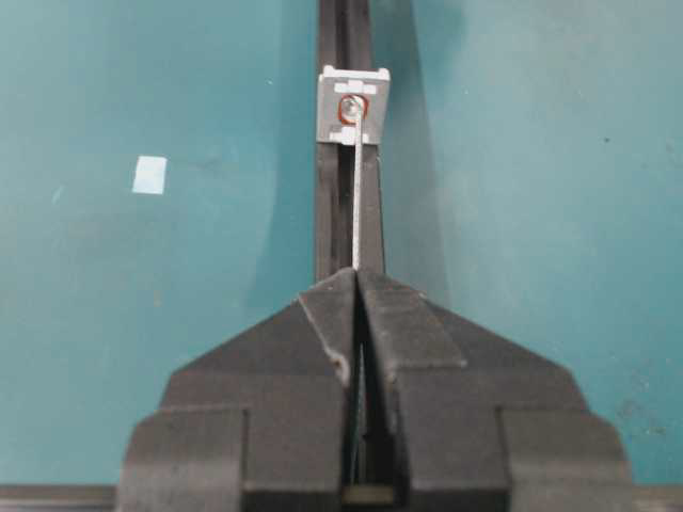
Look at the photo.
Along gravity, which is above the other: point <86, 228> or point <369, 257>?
point <369, 257>
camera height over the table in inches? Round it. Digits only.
8
